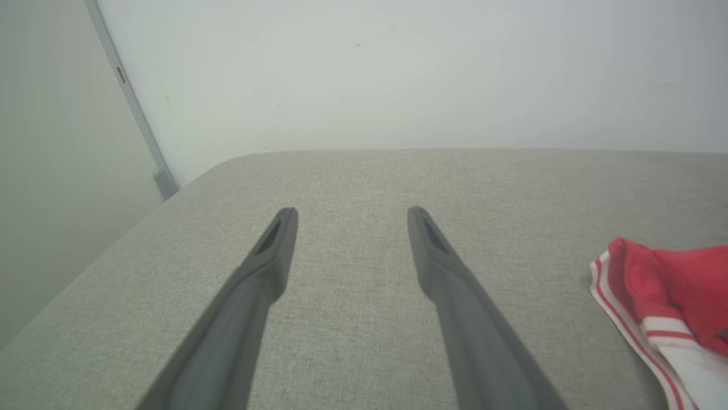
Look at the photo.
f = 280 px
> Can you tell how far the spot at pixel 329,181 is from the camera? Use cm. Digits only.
40.1
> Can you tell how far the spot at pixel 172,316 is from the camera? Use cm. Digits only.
23.5
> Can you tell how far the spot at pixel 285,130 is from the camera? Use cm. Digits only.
73.0
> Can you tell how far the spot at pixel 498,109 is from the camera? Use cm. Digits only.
62.3
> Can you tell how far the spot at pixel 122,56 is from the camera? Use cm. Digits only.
67.8
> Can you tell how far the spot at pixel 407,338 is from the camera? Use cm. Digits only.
20.3
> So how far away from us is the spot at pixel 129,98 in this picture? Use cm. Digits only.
71.5
